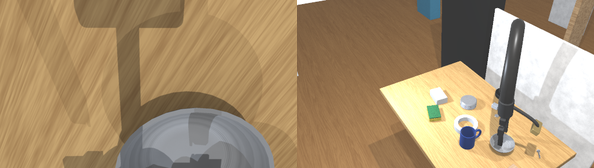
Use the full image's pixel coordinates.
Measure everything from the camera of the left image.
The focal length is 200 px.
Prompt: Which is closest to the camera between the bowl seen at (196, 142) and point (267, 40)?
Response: point (267, 40)

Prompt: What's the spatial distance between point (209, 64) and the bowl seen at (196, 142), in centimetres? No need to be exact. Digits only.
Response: 6

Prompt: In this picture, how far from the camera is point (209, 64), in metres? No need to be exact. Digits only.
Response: 0.14

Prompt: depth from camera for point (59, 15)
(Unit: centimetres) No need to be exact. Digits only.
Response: 13

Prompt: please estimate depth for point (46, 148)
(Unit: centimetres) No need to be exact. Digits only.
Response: 17

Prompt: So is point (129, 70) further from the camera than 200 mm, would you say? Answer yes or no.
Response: no

